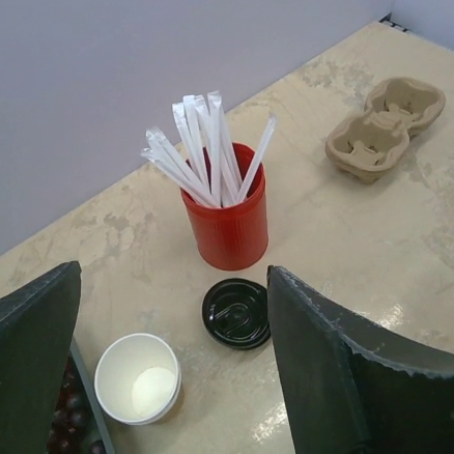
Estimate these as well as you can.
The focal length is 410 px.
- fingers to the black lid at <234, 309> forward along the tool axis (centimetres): 16.6
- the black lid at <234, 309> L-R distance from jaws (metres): right: 0.061
